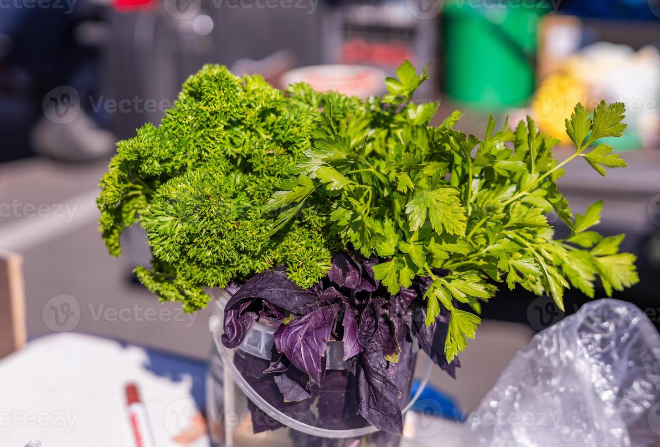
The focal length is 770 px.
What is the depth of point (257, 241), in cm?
53.7
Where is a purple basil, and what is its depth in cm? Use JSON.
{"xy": [349, 324], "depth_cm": 53.1}
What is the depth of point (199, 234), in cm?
52.9
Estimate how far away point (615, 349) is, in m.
0.65
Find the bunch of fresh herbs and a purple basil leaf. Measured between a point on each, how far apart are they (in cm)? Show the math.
Bunch of fresh herbs: at (356, 220), depth: about 52.0 cm
Purple basil leaf: at (276, 292), depth: about 53.3 cm
Difference in the image plane: about 7.4 cm
Depth difference = 53.3 - 52.0 = 1.3 cm
Distance = sqrt(difference in the image plane^2 + depth difference^2) = sqrt(7.4^2 + 1.3^2) = 7.5 cm
